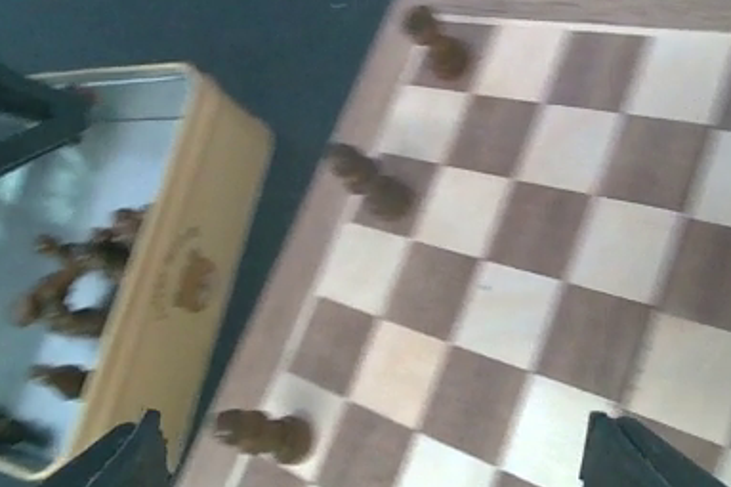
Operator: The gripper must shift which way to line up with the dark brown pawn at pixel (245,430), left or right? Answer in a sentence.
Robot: The dark brown pawn at pixel (245,430) lies to the gripper's left.
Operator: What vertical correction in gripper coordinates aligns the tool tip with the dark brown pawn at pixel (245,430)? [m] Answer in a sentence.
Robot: The gripper's vertical error to the dark brown pawn at pixel (245,430), expressed in its own frame, is 0.097 m down.
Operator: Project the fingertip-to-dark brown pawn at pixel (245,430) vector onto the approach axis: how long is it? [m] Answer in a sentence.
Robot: Along where the gripper points, the separation between its tips and the dark brown pawn at pixel (245,430) is 0.108 m.
